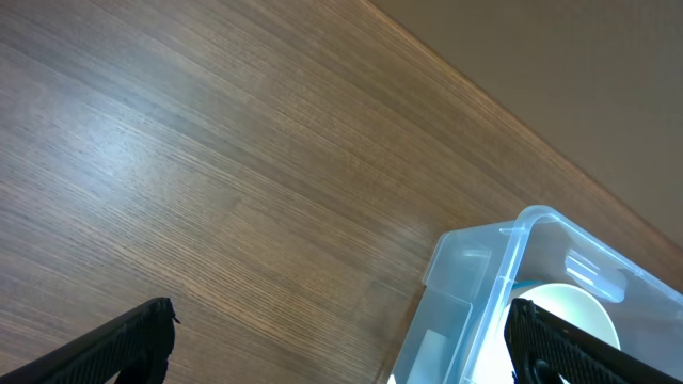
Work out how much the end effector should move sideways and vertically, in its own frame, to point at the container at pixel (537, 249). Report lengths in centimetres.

right 20.4 / down 13.9

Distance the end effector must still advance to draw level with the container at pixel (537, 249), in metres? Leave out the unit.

0.228

